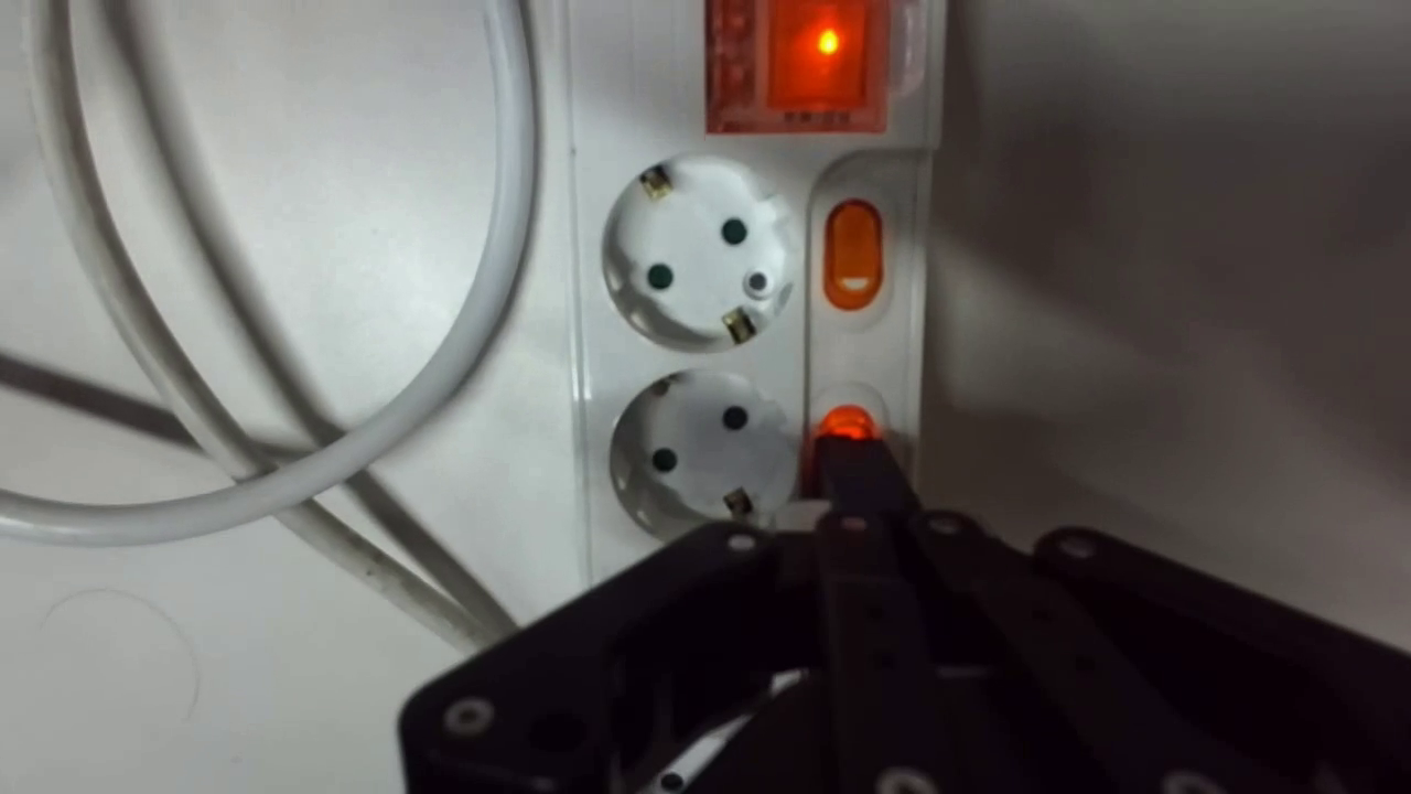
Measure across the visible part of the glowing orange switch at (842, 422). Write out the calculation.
True size ≈ 1.1 cm
Endpoints: (819, 422), (874, 422)
Size in the image = 874 - 819 = 55 px
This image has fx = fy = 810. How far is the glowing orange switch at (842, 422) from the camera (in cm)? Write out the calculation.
Depth = focal length * true size / size in the image = 810 * 1.1 / 55 = 16.2 cm
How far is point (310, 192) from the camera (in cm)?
18.6
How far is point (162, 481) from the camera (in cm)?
19.8
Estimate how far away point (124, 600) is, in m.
0.20
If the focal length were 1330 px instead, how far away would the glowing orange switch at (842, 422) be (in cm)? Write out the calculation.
Depth = focal length * true size / size in the image = 1330 * 1.1 / 55 = 26.6 cm
